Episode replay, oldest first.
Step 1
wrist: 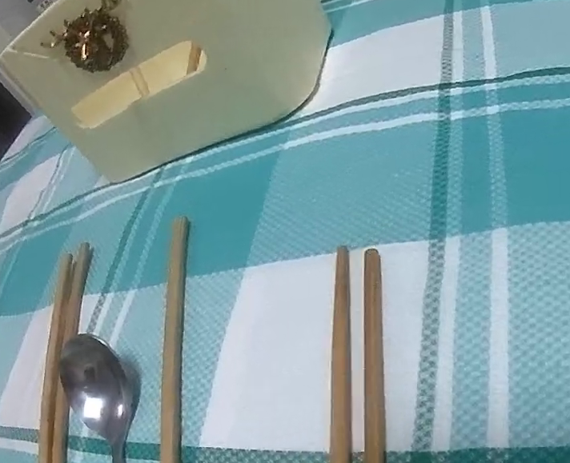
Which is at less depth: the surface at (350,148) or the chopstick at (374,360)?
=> the chopstick at (374,360)
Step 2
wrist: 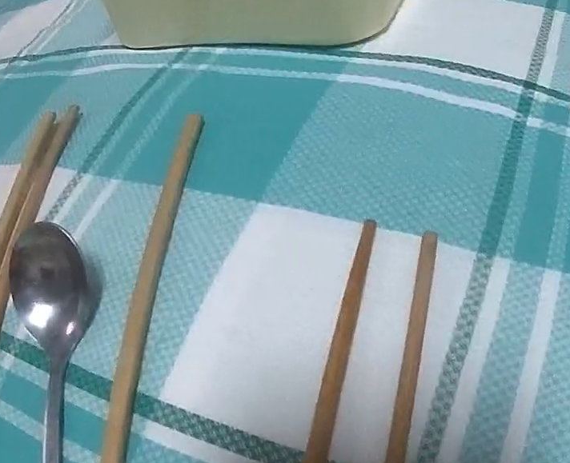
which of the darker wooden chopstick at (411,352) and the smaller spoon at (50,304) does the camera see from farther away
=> the smaller spoon
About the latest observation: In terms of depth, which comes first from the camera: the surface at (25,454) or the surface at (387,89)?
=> the surface at (25,454)
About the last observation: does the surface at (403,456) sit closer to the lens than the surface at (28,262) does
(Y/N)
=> Y
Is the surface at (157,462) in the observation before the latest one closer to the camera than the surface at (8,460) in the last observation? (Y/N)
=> N
